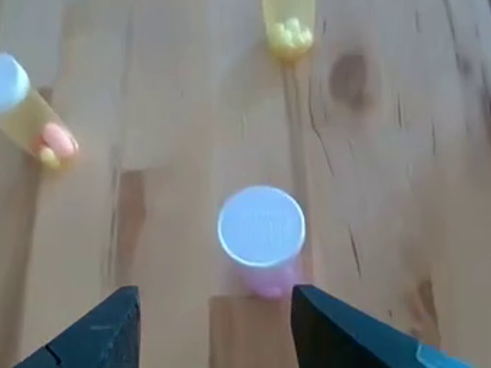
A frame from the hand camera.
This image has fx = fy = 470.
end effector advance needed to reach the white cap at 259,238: 0.041 metres.
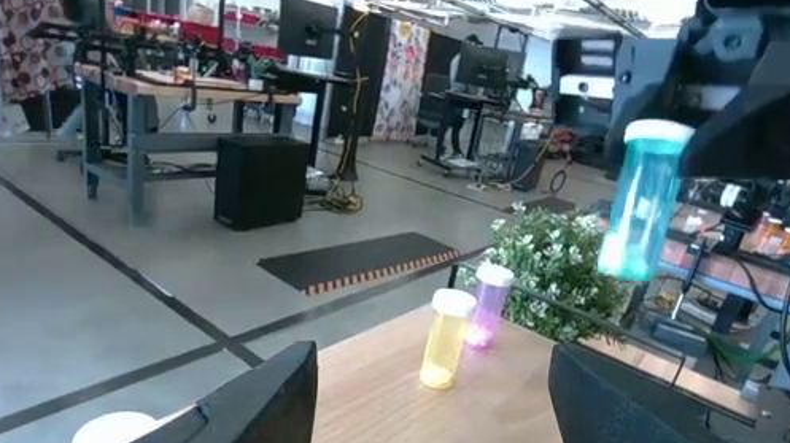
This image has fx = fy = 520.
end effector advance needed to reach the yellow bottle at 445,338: 0.196 metres.
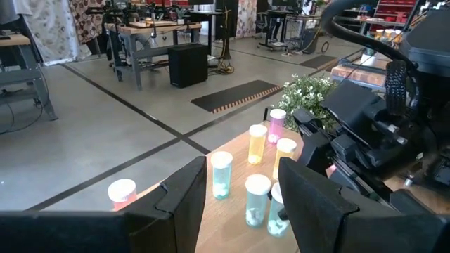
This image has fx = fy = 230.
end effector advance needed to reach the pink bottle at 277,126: 0.289 metres.
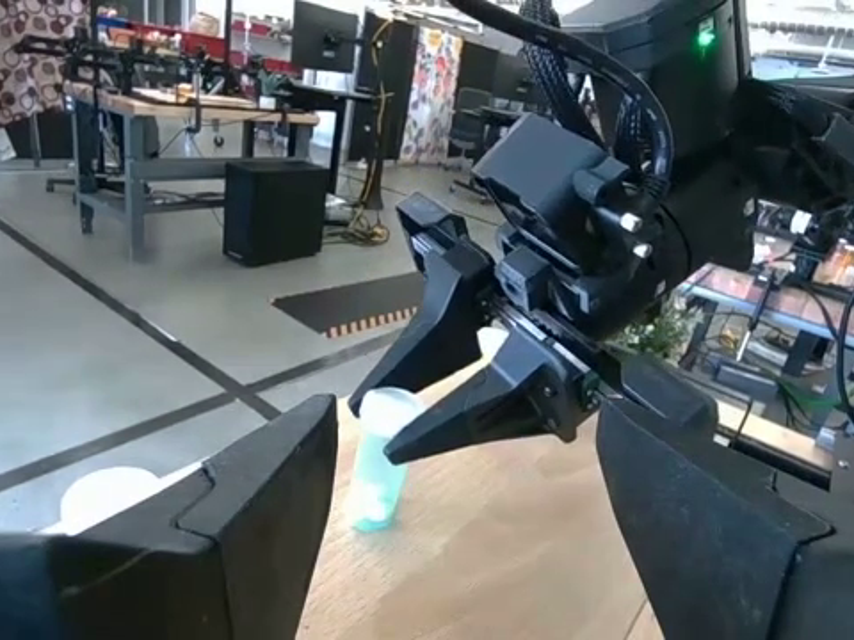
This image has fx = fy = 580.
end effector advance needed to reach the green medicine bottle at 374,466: 0.116 metres.
